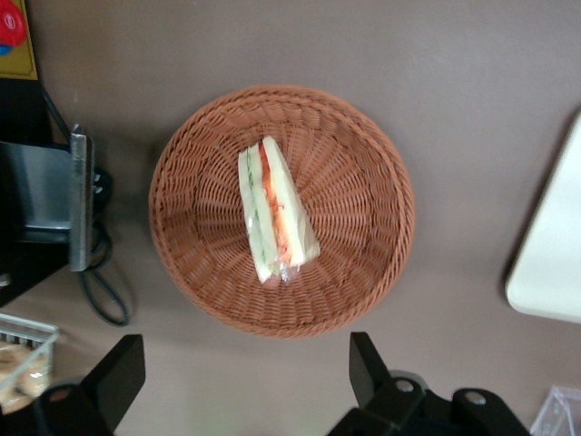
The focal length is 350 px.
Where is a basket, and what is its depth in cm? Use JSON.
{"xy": [363, 182], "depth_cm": 41.1}
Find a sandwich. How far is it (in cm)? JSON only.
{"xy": [275, 211], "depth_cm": 34.2}
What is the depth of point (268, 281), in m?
0.335
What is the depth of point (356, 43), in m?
0.371
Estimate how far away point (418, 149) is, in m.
0.404
